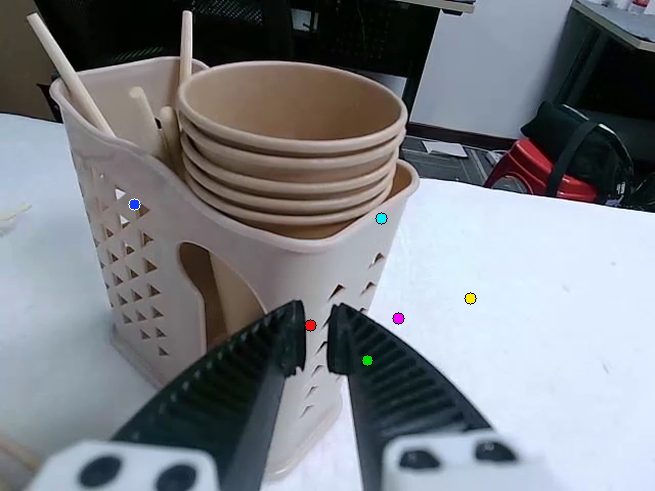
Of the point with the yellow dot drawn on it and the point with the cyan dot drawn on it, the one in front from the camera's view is the point with the cyan dot drawn on it.
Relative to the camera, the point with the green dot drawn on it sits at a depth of 10.9 centimetres.
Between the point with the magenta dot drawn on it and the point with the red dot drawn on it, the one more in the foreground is the point with the red dot drawn on it.
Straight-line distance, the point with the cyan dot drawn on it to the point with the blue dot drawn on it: 9.7 centimetres.
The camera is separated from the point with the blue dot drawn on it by 17.9 centimetres.
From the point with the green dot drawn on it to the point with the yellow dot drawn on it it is 26.6 centimetres.
